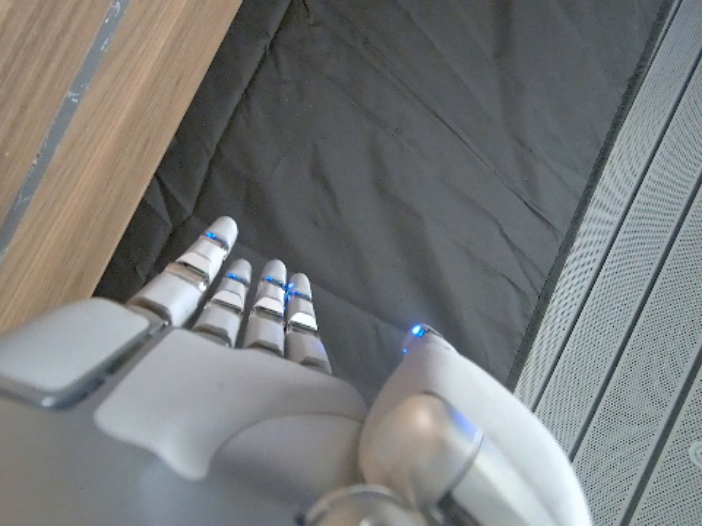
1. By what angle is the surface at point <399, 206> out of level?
88°
